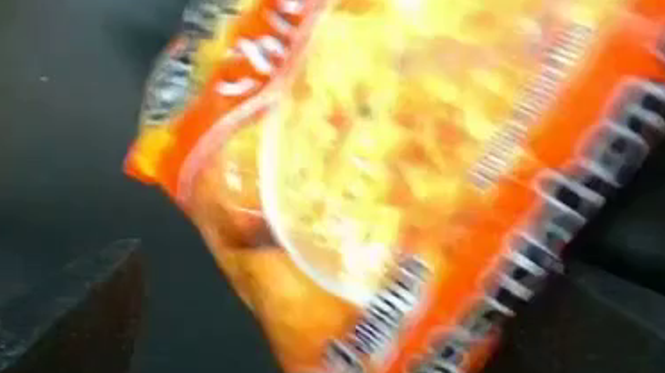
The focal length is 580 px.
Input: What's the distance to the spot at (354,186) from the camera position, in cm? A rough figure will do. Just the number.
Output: 9
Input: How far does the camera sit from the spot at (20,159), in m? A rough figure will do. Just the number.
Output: 0.22
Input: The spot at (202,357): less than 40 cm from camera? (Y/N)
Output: Y
